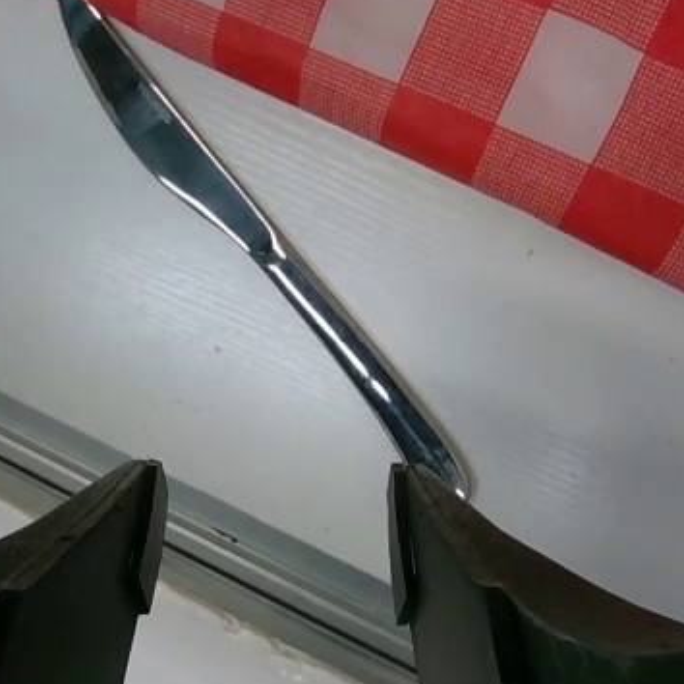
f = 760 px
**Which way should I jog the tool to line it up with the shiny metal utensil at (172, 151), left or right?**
Left

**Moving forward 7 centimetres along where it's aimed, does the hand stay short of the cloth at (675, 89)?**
Yep

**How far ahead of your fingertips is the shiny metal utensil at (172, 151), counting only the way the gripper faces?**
14.5 centimetres

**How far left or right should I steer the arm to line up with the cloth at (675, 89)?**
Right by 10.3 centimetres

